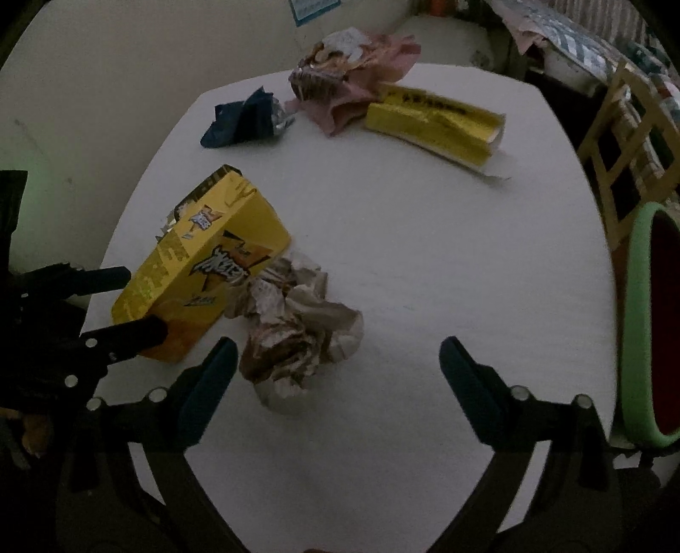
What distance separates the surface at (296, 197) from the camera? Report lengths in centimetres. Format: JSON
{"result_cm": 20.3}
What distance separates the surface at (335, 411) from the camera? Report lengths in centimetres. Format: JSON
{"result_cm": 13.8}
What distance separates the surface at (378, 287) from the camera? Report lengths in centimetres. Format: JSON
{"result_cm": 16.3}
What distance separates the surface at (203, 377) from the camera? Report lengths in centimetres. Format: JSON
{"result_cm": 7.8}
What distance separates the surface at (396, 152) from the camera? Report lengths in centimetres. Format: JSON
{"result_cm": 20.4}
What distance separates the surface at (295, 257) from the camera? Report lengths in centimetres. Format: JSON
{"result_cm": 14.1}
